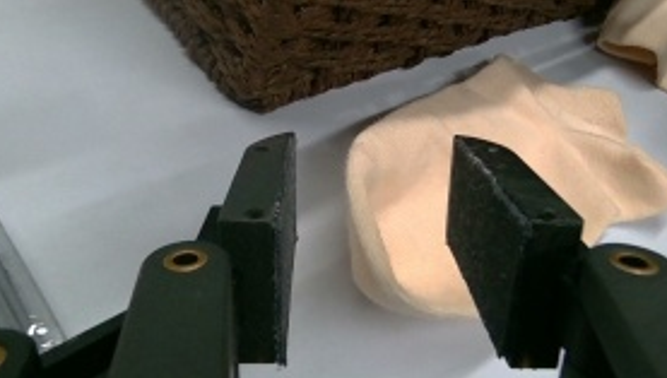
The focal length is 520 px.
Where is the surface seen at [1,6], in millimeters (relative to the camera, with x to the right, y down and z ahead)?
(-105, -58, 159)

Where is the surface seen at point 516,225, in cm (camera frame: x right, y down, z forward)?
(2.7, 0.5, 7.8)

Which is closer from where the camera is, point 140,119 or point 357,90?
point 140,119

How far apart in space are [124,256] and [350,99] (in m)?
0.103

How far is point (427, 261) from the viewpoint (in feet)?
0.515

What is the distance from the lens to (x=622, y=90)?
29.0cm

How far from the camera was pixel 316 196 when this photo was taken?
0.530 ft

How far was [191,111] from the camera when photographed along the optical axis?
0.163m

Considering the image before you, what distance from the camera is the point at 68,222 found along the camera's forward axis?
126 mm

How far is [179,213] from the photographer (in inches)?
5.48

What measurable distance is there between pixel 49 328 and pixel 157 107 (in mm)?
74

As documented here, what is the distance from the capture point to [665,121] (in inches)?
11.32

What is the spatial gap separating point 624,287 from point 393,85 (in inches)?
6.14

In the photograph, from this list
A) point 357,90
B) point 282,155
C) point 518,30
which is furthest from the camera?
point 518,30

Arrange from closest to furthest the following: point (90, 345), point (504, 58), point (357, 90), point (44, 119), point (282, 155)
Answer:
point (90, 345), point (282, 155), point (44, 119), point (357, 90), point (504, 58)

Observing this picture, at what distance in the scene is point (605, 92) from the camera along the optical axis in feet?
0.806

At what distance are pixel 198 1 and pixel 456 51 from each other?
0.432 ft

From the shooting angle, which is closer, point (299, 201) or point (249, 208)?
point (249, 208)

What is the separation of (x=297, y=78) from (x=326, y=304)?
75 mm

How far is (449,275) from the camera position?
0.513 feet

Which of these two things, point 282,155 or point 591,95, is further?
point 591,95

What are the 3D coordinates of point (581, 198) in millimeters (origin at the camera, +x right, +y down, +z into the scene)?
(97, 4, 206)

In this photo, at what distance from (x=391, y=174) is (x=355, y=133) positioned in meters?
0.033
